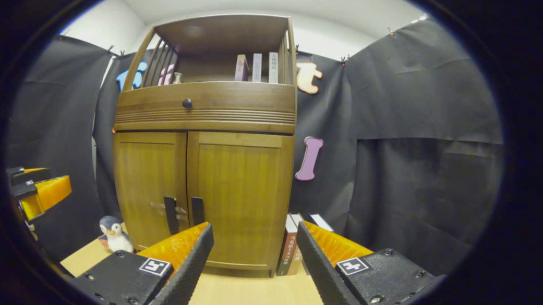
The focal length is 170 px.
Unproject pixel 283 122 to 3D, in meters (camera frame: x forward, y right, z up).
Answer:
(0.418, 0.031, 0.086)

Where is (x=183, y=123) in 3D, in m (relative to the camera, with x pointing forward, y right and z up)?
(0.381, -0.222, 0.088)

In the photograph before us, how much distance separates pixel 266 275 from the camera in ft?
1.643

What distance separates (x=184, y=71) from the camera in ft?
2.355

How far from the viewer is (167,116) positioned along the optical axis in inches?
14.67

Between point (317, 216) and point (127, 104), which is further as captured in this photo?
point (317, 216)

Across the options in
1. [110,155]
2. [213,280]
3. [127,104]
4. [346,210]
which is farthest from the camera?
[346,210]

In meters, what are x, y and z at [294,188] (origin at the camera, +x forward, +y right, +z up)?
(1.035, 0.153, -0.256)

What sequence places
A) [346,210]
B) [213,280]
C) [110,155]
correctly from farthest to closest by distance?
[346,210] > [110,155] > [213,280]

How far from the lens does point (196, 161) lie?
1.289 ft

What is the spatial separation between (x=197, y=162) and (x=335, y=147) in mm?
917

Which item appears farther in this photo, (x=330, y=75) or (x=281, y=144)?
(x=330, y=75)

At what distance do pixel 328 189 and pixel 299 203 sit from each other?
0.227 meters

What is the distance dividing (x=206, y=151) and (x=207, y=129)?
62 millimetres

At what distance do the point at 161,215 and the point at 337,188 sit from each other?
1.053 m

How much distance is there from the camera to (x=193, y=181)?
39.5 centimetres

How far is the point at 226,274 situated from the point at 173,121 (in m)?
0.659

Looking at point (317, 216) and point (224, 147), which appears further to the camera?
point (317, 216)

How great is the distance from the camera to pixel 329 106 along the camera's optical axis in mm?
1040

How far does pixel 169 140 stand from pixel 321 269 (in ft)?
1.453

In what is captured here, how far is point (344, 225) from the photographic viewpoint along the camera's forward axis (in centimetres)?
107.0

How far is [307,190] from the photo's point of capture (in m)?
1.051

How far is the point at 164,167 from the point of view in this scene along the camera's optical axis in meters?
0.383
